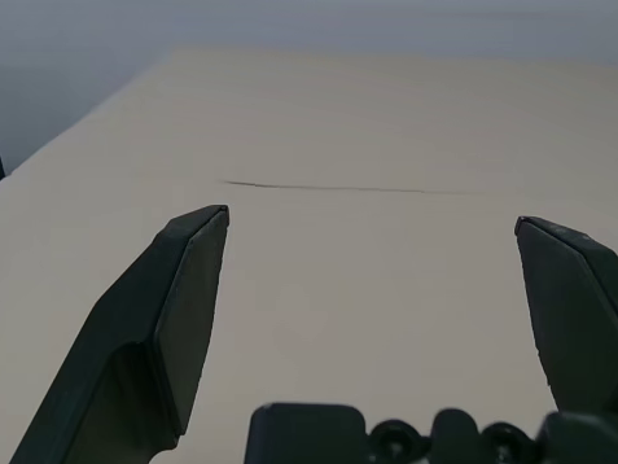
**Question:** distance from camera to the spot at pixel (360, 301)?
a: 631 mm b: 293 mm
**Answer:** b

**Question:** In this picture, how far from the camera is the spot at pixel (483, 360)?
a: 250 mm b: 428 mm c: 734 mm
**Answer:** a

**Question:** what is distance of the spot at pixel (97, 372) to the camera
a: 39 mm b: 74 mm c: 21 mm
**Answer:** b

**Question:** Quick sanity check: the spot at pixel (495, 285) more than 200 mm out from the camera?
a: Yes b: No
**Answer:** a

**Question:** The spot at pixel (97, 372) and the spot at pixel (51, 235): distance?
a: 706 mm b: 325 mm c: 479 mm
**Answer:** b

